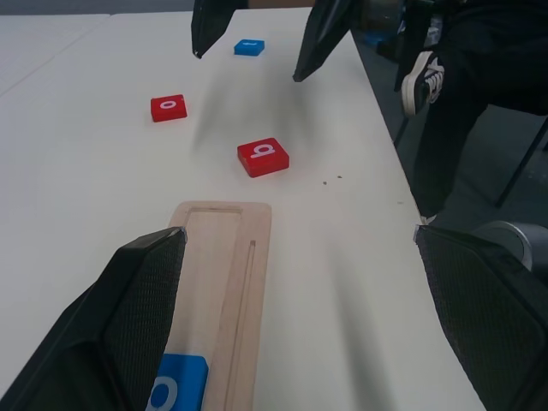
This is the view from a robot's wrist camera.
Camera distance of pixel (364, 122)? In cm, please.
29 cm from the camera.
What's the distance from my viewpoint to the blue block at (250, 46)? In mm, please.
I'd estimate 411 mm.
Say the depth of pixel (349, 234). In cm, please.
Around 20 cm.
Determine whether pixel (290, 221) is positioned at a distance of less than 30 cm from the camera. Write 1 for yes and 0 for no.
1
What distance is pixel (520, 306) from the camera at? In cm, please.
6 cm or so.
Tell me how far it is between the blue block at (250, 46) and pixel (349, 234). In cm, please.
Just about 31 cm.
